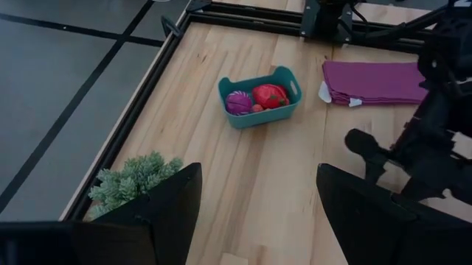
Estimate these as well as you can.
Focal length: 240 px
(1) How far left or right should I steer the arm to line up with the purple striped ball at (237, 101)? Round it.
Solution: Left 1 cm.
(2) What lateral offset separates the larger red fruit at (271, 96) from the gripper's fingertips? Round it.
Solution: Right 5 cm.
(3) Question for the scene: gripper goes 60 cm ahead in its facing direction — is the purple striped ball at (237, 101) still beyond it? (Y/N)
Solution: N.
(4) Give the depth of the larger red fruit at (271, 96) relative to the camera. Round it.
Solution: Around 47 cm.
